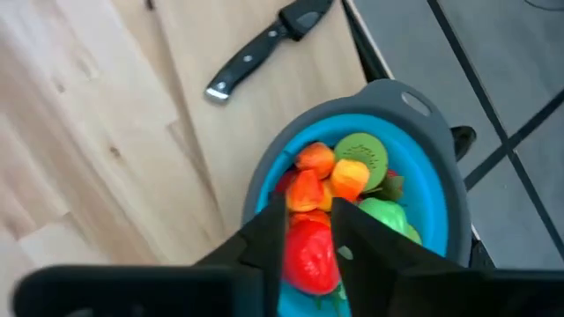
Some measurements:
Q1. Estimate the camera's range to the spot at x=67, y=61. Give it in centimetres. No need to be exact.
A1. 27 cm

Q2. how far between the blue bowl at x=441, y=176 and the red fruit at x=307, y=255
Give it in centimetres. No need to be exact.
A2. 14 cm

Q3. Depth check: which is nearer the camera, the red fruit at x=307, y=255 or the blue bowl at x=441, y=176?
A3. the red fruit

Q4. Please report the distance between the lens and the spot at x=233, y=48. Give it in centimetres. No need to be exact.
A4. 28 cm

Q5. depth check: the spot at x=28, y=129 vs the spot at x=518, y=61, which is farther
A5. the spot at x=518, y=61

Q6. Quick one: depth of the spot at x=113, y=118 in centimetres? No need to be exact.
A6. 28 cm

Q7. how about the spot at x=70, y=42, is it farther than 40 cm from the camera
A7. nope

